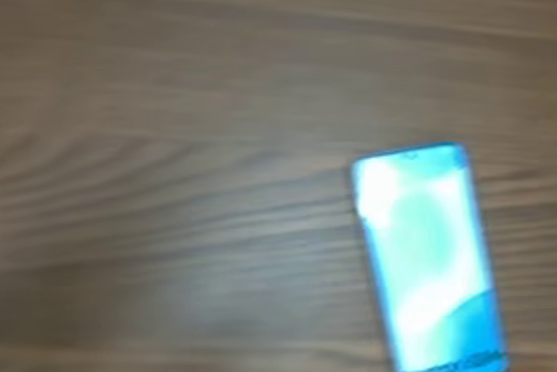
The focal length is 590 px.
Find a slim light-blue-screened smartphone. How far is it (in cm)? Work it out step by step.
Position in the image: (418, 209)
Edges: (375, 280), (487, 256)
Size in pixels = √((487 − 375)² + (280 − 256)²) = 115 px
Actual size ≈ 7.8 cm
Depth = focal length × actual size ÷ size in pixels = 590 × 7.8 ÷ 115 = 40.0 cm
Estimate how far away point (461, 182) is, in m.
0.387
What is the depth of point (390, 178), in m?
0.377
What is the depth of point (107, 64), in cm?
35.2
